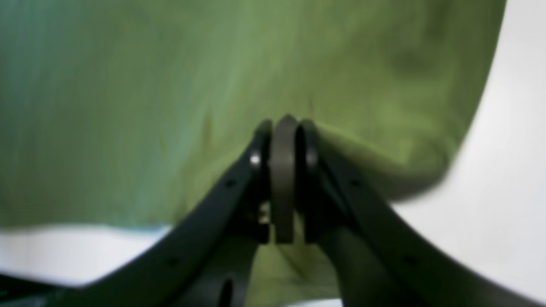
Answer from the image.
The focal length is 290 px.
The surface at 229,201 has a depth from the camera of 3 in.
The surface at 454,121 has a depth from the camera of 8 in.
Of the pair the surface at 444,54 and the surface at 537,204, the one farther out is the surface at 444,54.
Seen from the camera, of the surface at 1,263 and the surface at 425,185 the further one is the surface at 1,263.
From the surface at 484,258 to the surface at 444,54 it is 6 in.
